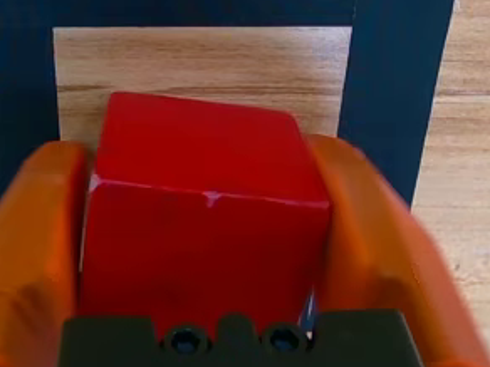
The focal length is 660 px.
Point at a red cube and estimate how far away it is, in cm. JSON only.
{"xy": [208, 205], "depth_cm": 10.7}
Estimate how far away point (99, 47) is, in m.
0.139
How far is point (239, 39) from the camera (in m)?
0.138
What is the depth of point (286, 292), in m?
0.116
